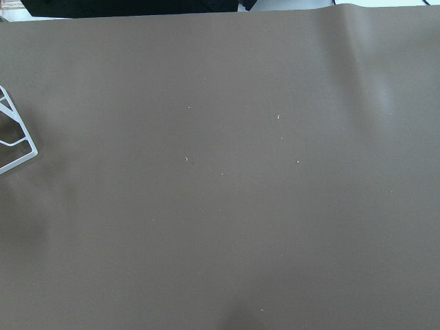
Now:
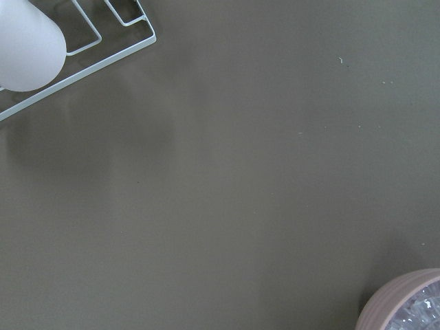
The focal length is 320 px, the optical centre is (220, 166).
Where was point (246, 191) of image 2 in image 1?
[106, 271]
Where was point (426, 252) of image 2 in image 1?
[265, 317]
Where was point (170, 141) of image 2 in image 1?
[44, 233]
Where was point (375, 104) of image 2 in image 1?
[215, 192]
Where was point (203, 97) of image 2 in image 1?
[72, 195]
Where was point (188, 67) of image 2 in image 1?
[62, 172]
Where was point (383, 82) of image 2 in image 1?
[222, 174]
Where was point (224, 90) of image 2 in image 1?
[90, 189]
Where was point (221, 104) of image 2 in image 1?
[87, 200]
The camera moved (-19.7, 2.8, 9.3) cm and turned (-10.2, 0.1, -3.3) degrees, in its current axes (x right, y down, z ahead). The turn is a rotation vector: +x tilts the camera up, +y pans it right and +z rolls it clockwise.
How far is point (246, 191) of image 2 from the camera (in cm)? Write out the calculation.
Same point in image 1: (106, 271)
Lens distortion: small
Corrected for the turn = (106, 271) rotated by (10.2, -0.1, 3.3) degrees = (106, 204)
Parallax in x = 106 - 246 = -140 px
Pixels from centre = 106 - 220 = -114 px
Depth = (focal length * move right - pixels from centre * move ahead) / parallax = (320 * (-19.7) - (-114) * 9.3) / (-140) = (-6304 - (-1060.2)) / (-140) = -5243.8 / (-140) = 37.5 cm
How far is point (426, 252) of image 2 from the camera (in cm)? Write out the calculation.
Same point in image 1: (265, 317)
Lens distortion: small
Corrected for the turn = (265, 317) rotated by (10.2, -0.1, 3.3) degrees = (255, 254)
Parallax in x = 255 - 426 = -171 px
Pixels from centre = 255 - 220 = 35 px
Depth = (focal length * move right - pixels from centre * move ahead) / parallax = (320 * (-19.7) - 35 * 9.3) / (-171) = (-6304 - 325.5) / (-171) = -6629.5 / (-171) = 38.8 cm
